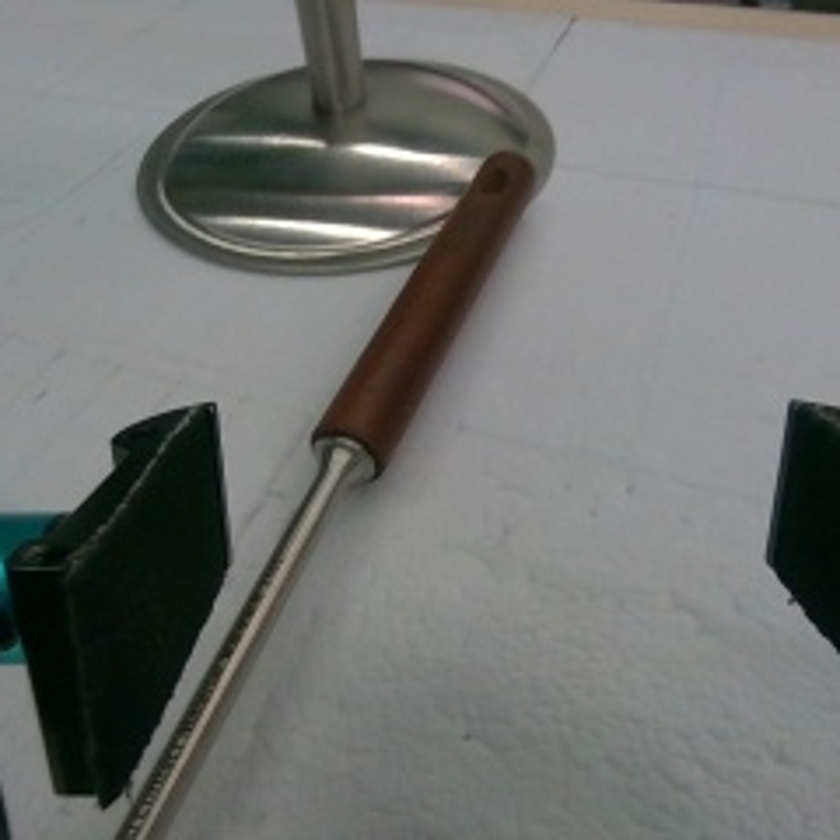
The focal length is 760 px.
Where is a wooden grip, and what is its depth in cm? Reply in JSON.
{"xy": [386, 383], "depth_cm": 16.9}
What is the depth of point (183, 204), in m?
0.25
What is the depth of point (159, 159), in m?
0.27
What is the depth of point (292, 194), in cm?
24.6
